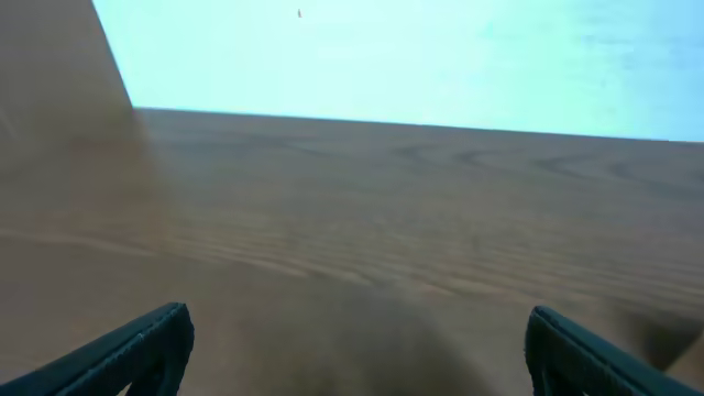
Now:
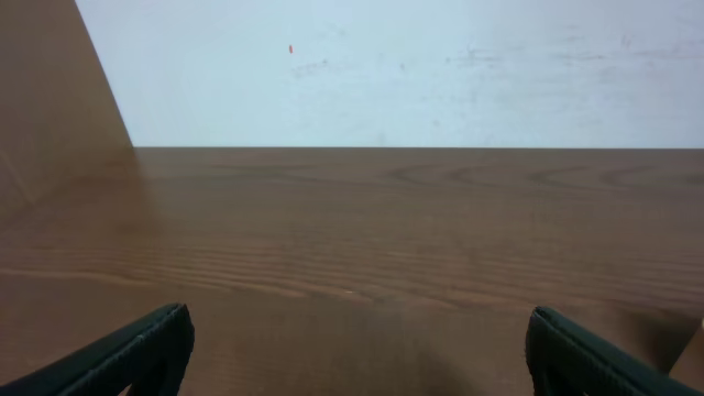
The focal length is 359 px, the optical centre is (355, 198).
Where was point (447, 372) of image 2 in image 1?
[445, 360]
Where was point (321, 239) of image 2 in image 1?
[325, 217]
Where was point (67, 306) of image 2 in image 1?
[69, 273]
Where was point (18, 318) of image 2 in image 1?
[20, 282]
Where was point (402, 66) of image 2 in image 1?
[416, 40]
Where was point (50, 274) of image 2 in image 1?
[51, 239]
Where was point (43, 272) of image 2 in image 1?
[44, 236]
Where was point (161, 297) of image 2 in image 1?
[163, 269]
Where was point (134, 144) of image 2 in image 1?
[134, 105]
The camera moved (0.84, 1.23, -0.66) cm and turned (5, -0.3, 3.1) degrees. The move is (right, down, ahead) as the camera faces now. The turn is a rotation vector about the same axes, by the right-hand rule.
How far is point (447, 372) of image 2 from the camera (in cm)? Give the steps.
In image 1: (445, 360)
Lens distortion: small
With the camera's turn undone = (445, 360) rotated by (-5, 0.3, -3.1) degrees = (461, 394)
Shift in y = 394 - 372 = 22 px
Pixels from centre = 394 - 198 = 196 px
Depth = (focal length * move down - pixels from centre * move ahead) / shift = (359 * 1.23 - 196 * (-0.66)) / 22 = (441.57 - (-129.36)) / 22 = 570.93 / 22 = 26.0 cm
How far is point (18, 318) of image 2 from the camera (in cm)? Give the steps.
In image 1: (20, 282)
Lens distortion: small
With the camera's turn undone = (20, 282) rotated by (-5, 0.3, -3.1) degrees = (21, 334)
Shift in y = 334 - 318 = 16 px
Pixels from centre = 334 - 198 = 136 px
Depth = (focal length * move down - pixels from centre * move ahead) / shift = (359 * 1.23 - 136 * (-0.66)) / 16 = (441.57 - (-89.76)) / 16 = 531.33 / 16 = 33.2 cm
